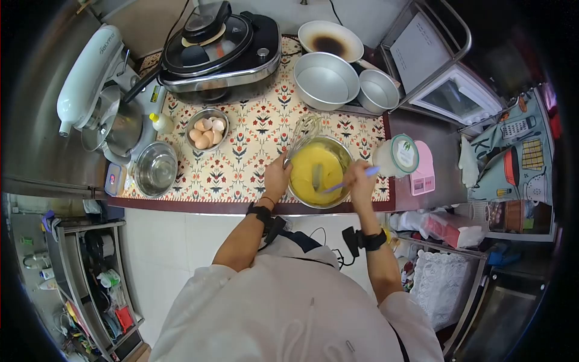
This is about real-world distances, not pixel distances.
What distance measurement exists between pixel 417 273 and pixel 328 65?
1344 millimetres

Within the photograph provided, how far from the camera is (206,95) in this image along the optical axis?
0.557 m

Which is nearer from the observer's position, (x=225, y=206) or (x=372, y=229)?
(x=372, y=229)

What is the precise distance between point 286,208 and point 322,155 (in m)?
0.203

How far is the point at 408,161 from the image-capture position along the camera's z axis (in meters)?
0.486

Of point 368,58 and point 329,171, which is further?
point 368,58

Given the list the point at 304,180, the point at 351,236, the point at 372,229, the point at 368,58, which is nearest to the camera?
the point at 372,229

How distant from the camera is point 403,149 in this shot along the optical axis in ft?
1.601

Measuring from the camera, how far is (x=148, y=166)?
0.516 meters

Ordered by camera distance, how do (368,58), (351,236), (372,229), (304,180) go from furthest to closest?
(368,58)
(304,180)
(351,236)
(372,229)

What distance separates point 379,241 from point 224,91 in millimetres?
634

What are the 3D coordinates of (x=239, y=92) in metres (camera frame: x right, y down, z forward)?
(-0.158, -0.306, 0.576)

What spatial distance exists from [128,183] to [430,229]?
1633 mm

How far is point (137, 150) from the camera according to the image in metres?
0.525

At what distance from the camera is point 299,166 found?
57.4 cm

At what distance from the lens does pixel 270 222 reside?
429mm

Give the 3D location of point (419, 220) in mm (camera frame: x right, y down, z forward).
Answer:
(933, 277, 1019)

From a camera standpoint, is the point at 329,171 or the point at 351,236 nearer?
the point at 351,236

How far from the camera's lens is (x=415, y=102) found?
0.546m

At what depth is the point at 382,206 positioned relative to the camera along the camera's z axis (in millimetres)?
602

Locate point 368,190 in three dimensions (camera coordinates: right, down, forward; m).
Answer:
(0.160, 0.020, 0.330)

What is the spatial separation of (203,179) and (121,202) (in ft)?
1.323

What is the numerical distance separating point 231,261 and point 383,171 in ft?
1.899
